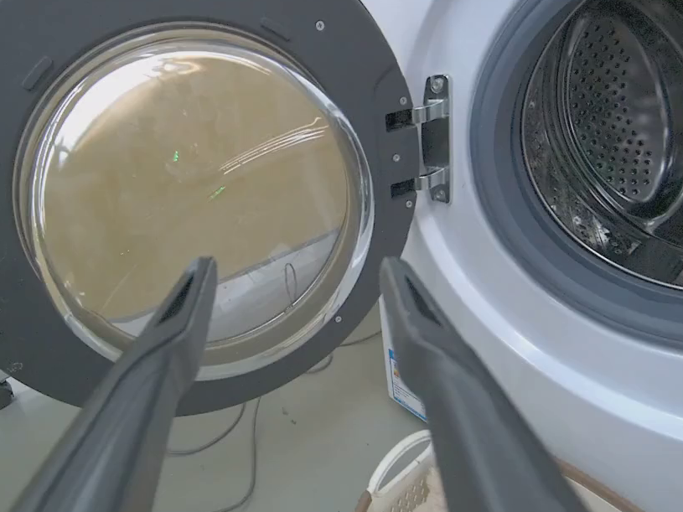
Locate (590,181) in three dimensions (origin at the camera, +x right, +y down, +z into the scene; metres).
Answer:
(0.406, -0.123, 0.710)

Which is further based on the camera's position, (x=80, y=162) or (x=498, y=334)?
(x=498, y=334)

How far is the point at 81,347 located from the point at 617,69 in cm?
79.5

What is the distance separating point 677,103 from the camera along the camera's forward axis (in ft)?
1.945

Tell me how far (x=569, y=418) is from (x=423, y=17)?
43.4 cm

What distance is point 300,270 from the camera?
1.317 ft

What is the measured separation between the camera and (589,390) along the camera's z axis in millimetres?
435

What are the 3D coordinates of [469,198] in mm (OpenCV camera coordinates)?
(139, -63, 464)

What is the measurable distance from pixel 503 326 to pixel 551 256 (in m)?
0.099

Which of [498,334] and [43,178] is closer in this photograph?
[43,178]

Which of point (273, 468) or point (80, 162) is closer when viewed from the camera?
point (80, 162)

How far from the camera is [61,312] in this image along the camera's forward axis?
0.324 m

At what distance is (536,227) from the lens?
0.456 meters

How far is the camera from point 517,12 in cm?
35.6

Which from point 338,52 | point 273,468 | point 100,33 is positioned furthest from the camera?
point 273,468

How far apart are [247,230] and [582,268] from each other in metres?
0.336

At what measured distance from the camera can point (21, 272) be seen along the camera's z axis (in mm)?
302

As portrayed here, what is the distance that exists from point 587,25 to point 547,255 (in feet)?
1.448

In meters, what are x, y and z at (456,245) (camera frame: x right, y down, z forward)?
(0.134, -0.013, 0.501)

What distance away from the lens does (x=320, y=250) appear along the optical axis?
40.3cm

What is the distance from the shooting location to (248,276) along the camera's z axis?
38.2cm

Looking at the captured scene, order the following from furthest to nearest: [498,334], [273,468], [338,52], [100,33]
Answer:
[273,468]
[498,334]
[338,52]
[100,33]

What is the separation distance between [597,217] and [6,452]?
3.655ft
